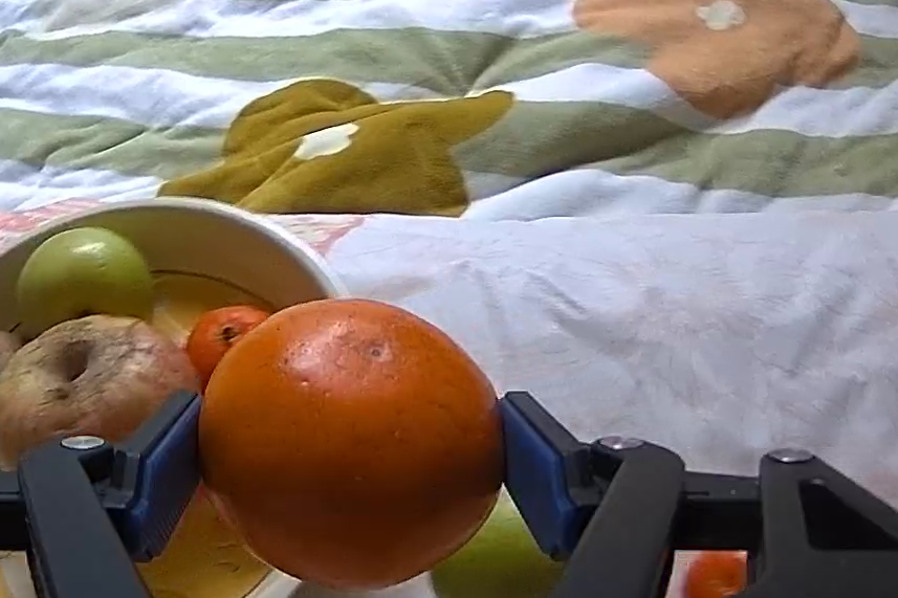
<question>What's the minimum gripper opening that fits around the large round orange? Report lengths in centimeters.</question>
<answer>5.0 centimetres</answer>
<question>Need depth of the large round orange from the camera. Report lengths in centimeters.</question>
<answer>11.6 centimetres</answer>
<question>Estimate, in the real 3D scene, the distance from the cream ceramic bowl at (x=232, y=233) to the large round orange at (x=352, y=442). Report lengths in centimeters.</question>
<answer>19.9 centimetres</answer>
